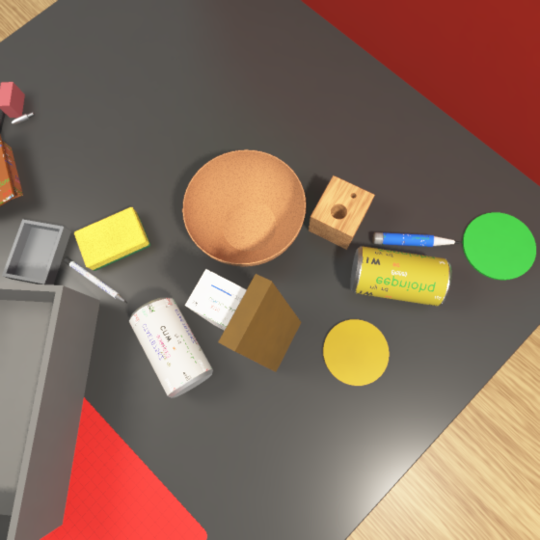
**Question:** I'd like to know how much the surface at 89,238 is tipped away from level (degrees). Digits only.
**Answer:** 0

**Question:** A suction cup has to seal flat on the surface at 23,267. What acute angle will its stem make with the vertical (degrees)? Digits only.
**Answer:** 1

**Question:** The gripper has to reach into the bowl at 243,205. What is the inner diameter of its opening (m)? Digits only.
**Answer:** 0.164

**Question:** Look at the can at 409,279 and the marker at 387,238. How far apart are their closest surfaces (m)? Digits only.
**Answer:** 0.022

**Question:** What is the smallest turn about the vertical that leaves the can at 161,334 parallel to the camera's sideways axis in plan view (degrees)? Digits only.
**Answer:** 58

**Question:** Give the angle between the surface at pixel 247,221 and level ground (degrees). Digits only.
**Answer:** 0

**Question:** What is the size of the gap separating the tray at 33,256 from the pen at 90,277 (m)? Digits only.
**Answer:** 0.008

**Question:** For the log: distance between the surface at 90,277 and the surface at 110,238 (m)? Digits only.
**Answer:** 0.066

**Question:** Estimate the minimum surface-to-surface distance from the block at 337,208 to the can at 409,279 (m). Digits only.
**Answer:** 0.014

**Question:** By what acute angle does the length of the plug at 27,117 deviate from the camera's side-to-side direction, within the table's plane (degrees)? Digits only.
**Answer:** 28

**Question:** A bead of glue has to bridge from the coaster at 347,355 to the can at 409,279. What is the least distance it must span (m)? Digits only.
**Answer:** 0.038

